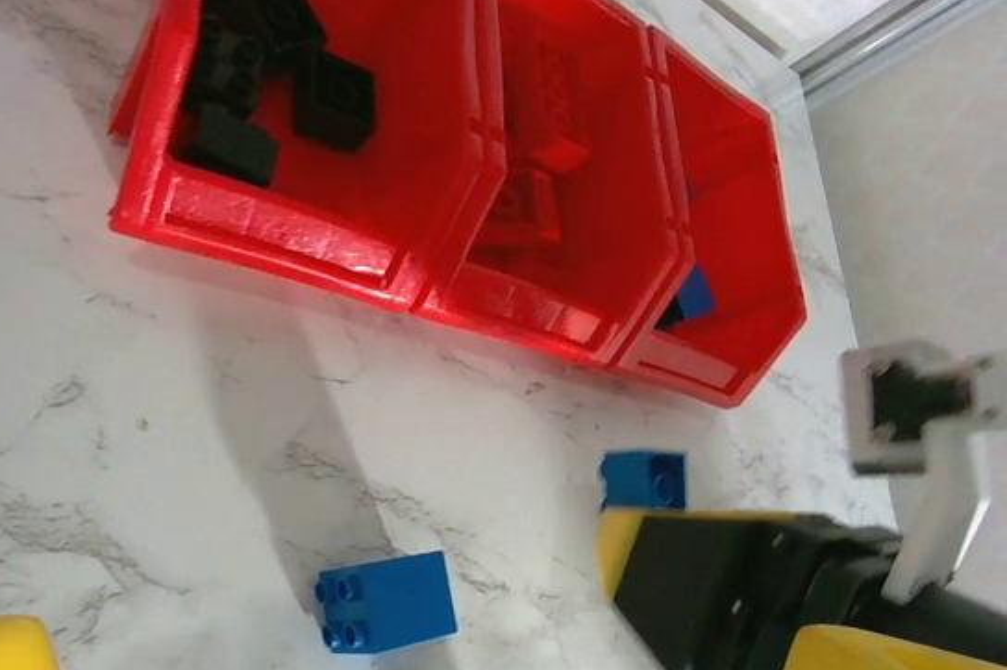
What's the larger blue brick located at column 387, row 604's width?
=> 0.031m
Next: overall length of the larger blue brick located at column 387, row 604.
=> 0.048m
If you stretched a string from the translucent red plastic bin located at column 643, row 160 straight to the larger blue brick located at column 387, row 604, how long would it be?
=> 0.251m
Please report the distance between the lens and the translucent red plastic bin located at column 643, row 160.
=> 0.357m
